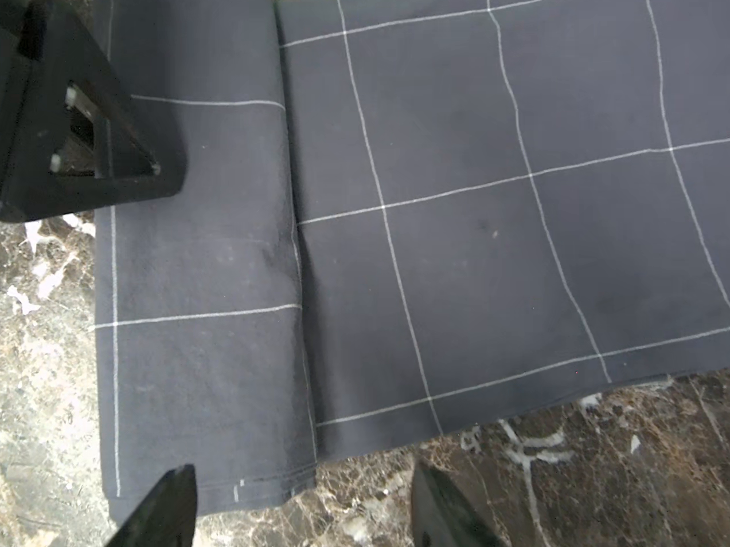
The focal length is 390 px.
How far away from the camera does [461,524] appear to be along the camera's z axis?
0.08 meters

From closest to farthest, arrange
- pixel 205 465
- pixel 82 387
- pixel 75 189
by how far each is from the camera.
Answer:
pixel 75 189 < pixel 205 465 < pixel 82 387

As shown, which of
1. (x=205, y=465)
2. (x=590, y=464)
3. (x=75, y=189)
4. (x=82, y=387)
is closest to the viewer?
(x=75, y=189)

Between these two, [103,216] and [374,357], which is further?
[374,357]

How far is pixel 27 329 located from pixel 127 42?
14.4 centimetres

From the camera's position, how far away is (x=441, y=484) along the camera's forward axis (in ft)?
0.29

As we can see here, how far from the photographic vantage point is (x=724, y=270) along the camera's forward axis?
24.8 cm

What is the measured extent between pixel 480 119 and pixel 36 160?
0.711ft

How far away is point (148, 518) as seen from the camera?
0.226ft

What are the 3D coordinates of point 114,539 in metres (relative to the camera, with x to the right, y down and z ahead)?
(-0.045, 0.045, 0.064)

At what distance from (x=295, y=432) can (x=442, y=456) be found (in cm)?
8.1

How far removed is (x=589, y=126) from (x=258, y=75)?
19.0 centimetres

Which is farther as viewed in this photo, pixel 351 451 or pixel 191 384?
pixel 351 451

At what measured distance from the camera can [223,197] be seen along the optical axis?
16.8cm

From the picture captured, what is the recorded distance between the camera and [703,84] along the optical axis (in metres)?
0.26

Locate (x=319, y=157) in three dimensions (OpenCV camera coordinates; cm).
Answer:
(-2.7, -6.0, 21.2)

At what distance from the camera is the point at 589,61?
0.830 ft

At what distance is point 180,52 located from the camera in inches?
6.74

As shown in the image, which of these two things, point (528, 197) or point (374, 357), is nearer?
point (374, 357)

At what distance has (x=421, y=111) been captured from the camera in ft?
0.75

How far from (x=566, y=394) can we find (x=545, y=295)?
1.90 inches

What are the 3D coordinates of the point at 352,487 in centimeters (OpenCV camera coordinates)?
(-0.8, 9.8, 19.5)

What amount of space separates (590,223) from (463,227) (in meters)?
0.07
